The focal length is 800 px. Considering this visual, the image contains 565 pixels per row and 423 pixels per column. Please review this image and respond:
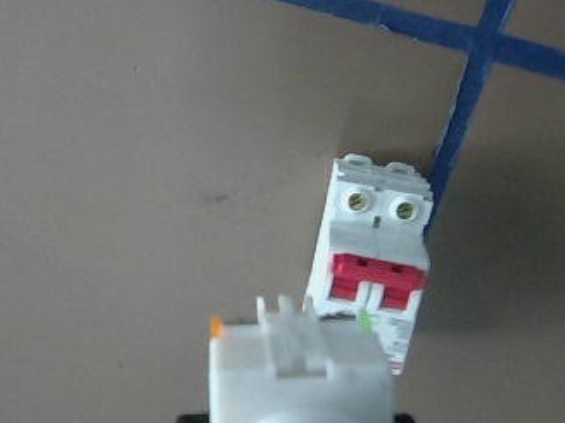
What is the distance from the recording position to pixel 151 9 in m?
0.316

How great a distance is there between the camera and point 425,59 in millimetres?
318

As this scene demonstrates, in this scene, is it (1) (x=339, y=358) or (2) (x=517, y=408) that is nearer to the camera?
(1) (x=339, y=358)

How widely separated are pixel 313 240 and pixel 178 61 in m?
0.095

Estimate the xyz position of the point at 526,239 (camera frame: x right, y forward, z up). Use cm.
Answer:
(10.1, 33.9, -1.1)

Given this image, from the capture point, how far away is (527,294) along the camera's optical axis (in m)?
0.347

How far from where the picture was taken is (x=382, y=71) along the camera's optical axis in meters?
0.320

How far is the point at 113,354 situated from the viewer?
1.199 feet

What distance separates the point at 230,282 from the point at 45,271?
8.3 cm

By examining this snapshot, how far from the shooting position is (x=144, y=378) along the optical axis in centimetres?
36.9

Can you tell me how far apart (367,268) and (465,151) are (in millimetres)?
85

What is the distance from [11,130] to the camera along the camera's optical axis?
335 mm

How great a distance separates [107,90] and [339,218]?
112mm

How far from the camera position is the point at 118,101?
12.92 inches

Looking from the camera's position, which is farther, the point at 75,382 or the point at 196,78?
the point at 75,382

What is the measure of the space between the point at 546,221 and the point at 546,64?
0.065 meters

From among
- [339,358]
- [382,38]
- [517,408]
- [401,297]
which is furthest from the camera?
[517,408]

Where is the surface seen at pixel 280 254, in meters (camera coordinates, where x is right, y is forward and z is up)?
(-0.001, 0.346, -0.019)

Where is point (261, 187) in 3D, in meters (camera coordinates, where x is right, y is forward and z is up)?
(-0.009, 0.337, 0.010)

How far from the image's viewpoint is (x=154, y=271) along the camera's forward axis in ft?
1.154

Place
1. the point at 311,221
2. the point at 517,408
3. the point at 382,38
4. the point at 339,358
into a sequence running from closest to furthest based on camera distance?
the point at 339,358 → the point at 382,38 → the point at 311,221 → the point at 517,408

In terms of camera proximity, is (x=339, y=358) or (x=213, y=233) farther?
(x=213, y=233)
